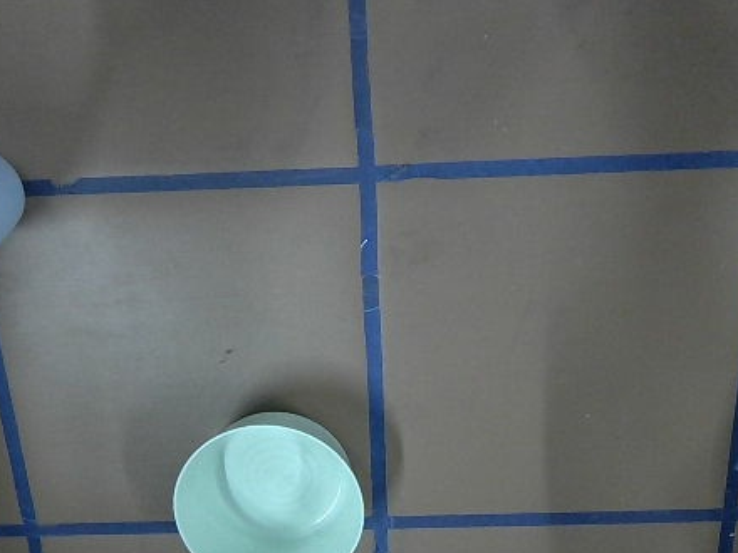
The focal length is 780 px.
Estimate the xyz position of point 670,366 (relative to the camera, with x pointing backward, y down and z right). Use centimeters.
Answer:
(-48.7, 5.7, 19.0)

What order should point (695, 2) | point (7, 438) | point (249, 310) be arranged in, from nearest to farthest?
point (695, 2) < point (249, 310) < point (7, 438)

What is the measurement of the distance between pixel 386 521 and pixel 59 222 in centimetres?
28.7

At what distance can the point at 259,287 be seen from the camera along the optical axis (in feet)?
1.589

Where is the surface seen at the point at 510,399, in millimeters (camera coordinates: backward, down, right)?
(-497, 79, 91)

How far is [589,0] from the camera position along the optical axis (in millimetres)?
433

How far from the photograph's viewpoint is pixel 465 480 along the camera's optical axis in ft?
1.686

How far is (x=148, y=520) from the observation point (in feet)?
1.747

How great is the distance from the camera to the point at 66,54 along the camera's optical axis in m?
0.453

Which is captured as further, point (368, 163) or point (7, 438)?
point (7, 438)

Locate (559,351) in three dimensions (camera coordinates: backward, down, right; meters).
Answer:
(-0.487, 0.047, 0.120)

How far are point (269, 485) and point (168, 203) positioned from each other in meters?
0.197

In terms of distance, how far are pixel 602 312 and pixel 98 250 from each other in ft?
1.028

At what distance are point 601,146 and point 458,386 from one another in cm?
17.0

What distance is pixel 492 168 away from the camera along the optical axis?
45.9cm

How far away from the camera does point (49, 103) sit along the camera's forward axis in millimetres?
461

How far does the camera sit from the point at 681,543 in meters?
0.520

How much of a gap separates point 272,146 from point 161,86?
7.1 cm

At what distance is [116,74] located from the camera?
455mm

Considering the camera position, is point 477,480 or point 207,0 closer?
point 207,0

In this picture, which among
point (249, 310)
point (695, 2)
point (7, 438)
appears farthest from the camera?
point (7, 438)

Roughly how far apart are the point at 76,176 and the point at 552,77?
11.19 inches

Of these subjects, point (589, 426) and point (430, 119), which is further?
point (589, 426)
